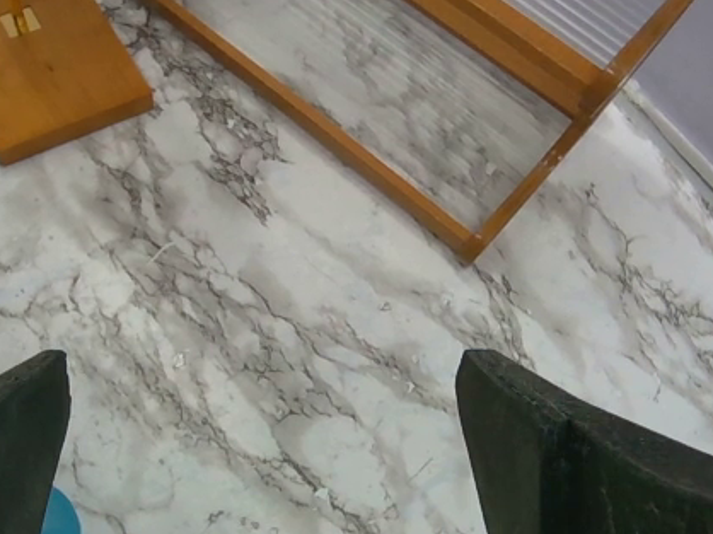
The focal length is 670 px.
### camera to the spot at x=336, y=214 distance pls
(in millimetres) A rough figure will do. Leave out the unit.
494

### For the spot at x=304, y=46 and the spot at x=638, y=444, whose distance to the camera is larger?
spot at x=304, y=46

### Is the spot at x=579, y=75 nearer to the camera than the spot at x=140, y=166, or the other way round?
spot at x=579, y=75

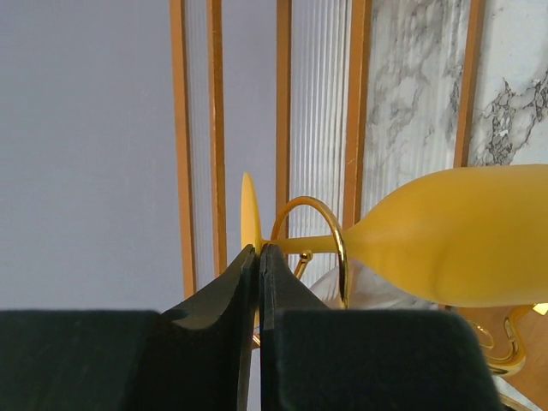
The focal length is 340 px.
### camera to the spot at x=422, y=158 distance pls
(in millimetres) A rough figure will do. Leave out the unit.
448

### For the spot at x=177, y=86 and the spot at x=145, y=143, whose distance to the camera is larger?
spot at x=145, y=143

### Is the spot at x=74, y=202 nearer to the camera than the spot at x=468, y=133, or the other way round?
spot at x=468, y=133

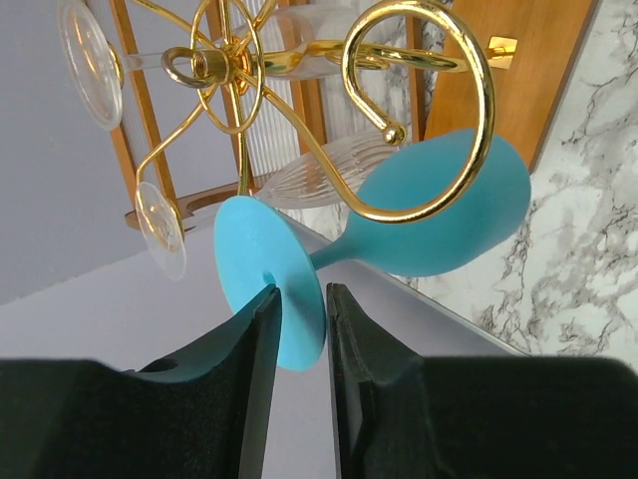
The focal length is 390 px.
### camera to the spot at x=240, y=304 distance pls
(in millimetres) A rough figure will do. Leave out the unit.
180

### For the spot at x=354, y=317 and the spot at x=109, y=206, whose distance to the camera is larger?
spot at x=109, y=206

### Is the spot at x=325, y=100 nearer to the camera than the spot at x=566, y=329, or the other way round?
spot at x=566, y=329

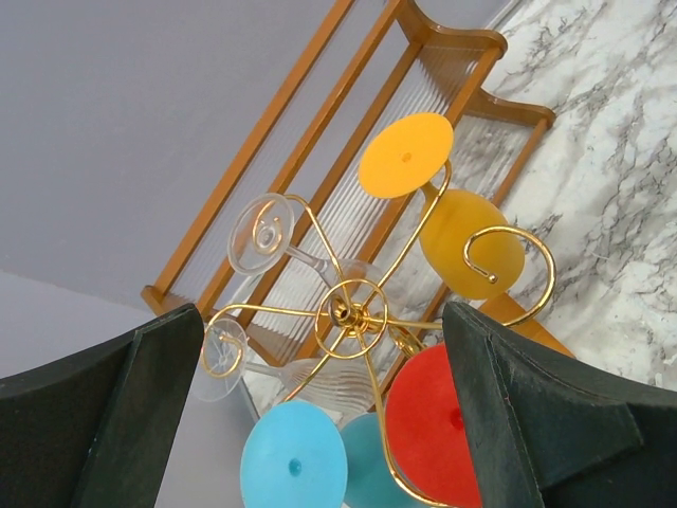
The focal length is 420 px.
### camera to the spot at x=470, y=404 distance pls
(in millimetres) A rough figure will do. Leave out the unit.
122

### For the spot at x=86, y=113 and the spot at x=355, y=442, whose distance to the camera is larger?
spot at x=86, y=113

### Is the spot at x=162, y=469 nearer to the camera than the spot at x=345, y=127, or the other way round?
spot at x=162, y=469

